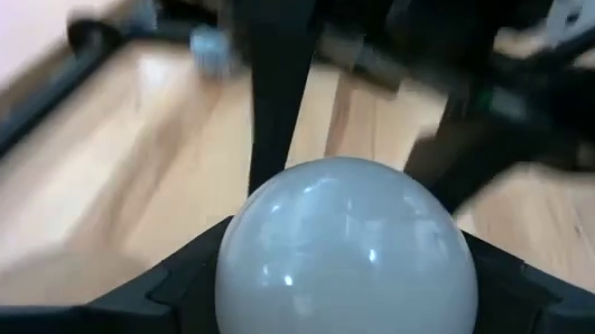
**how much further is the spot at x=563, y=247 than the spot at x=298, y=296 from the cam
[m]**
0.24 m

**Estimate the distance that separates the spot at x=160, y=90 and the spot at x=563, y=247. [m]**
0.44 m

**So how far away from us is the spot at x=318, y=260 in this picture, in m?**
0.07 m

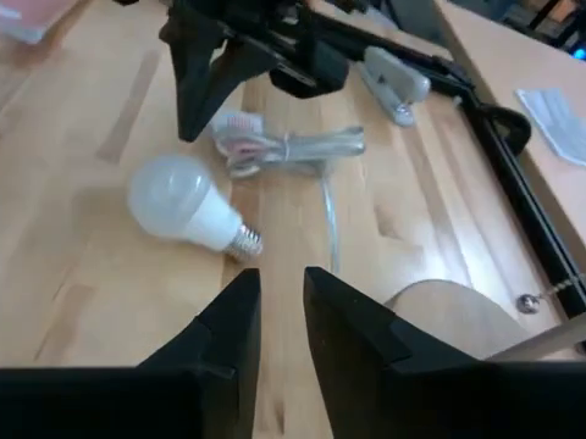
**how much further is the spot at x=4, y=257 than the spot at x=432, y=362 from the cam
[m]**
0.16 m

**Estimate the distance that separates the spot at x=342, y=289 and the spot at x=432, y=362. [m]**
0.03 m

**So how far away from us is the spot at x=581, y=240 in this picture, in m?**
0.48 m

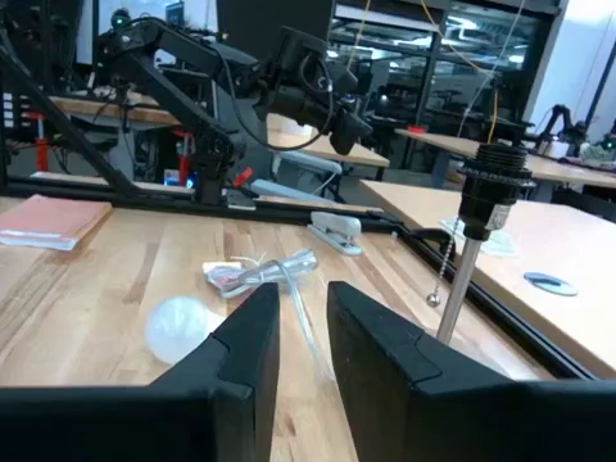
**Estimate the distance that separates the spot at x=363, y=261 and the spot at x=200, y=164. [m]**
0.32 m

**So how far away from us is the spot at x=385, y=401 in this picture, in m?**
0.07 m

